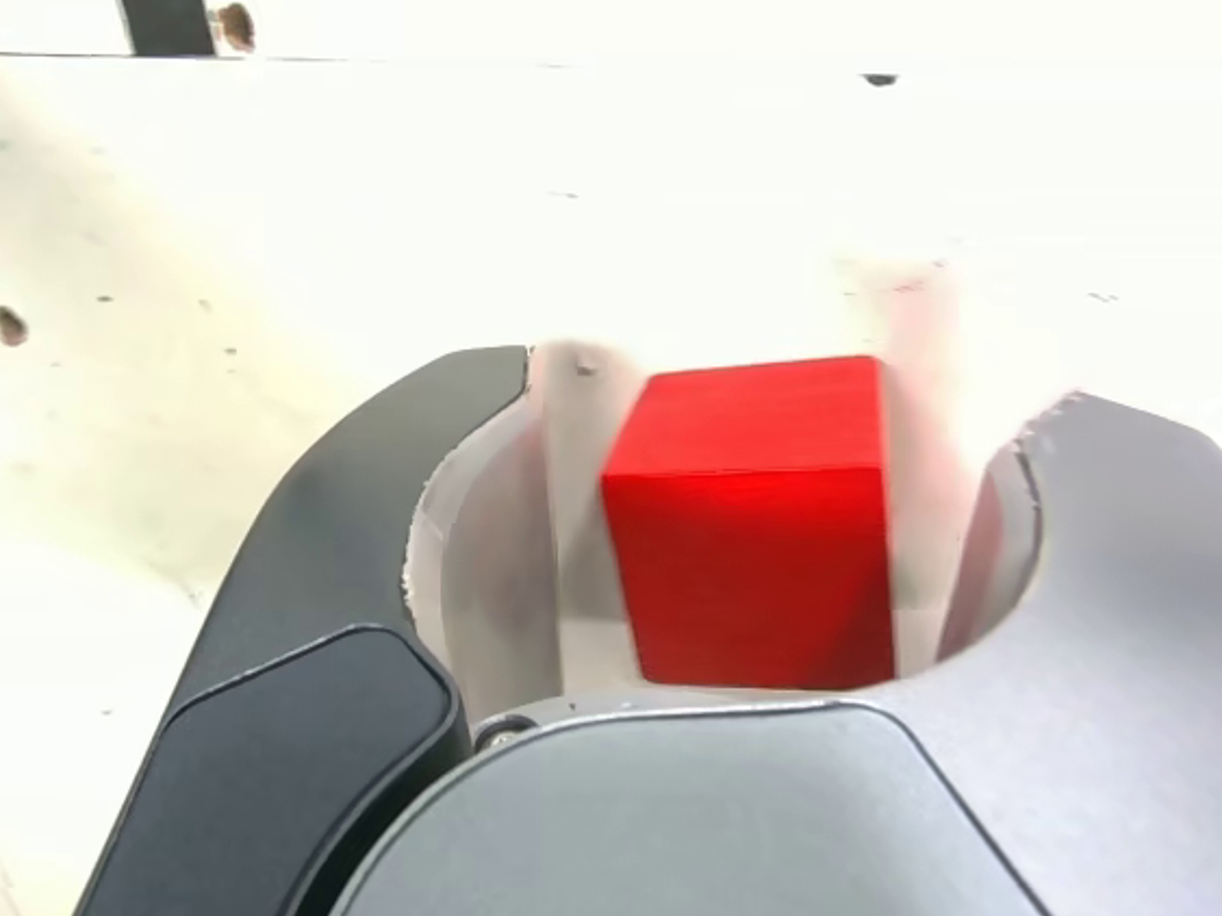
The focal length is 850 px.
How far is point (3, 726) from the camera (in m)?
0.307
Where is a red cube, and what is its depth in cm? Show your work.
Pixel: (743, 480)
Endpoints: (613, 536), (886, 521)
Apparent span = sqrt((886 - 613)^2 + (536 - 521)^2) = 273 px
Real span ≈ 3.8 cm
Depth = focal length * real span / apparent span = 850 * 3.8 / 273 = 11.8 cm
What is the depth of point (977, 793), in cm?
5.4
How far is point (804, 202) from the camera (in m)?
0.136
